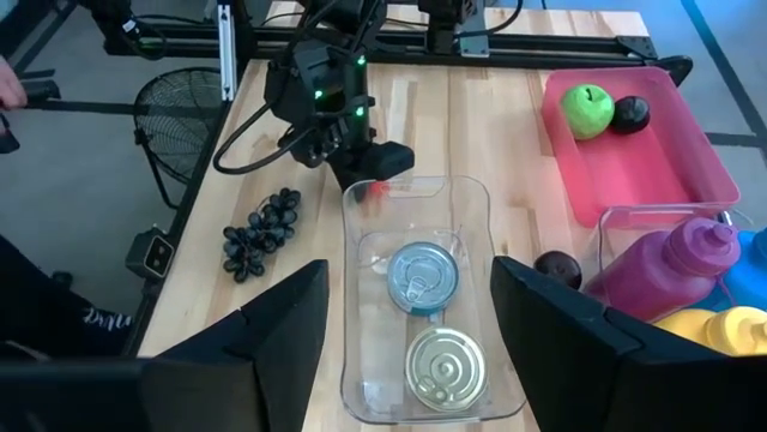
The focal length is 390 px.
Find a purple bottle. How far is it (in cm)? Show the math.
Pixel: (659, 277)
Edges: (647, 234), (680, 308)
Size in pixels = √((680 - 647)² + (308 - 234)²) = 81 px
True size ≈ 7.3 cm
Depth = focal length × true size / size in pixels = 390 × 7.3 / 81 = 35.1 cm
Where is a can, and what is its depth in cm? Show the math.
Pixel: (446, 367)
Edges: (405, 369), (485, 369)
Size in pixels = 485 - 405 = 80 px
True size ≈ 8.6 cm
Depth = focal length × true size / size in pixels = 390 × 8.6 / 80 = 41.9 cm
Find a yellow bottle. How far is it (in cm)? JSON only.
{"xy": [731, 330], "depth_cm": 28.7}
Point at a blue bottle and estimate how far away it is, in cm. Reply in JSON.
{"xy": [747, 275], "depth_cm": 35.3}
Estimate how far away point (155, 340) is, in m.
0.466
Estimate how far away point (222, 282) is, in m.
0.503
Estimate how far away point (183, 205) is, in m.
0.563
